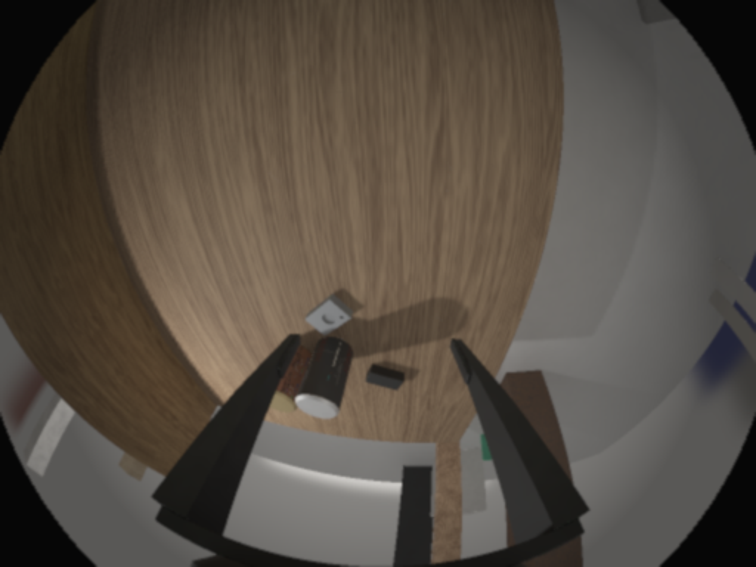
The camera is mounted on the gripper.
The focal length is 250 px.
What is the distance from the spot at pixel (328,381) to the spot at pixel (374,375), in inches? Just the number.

4.4

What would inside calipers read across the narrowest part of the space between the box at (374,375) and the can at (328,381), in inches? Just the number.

1.5

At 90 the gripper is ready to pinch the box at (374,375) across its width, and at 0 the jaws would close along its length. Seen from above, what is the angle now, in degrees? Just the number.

17

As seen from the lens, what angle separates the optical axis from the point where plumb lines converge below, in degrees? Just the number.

34

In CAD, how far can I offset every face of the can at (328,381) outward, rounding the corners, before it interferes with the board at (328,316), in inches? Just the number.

0.5

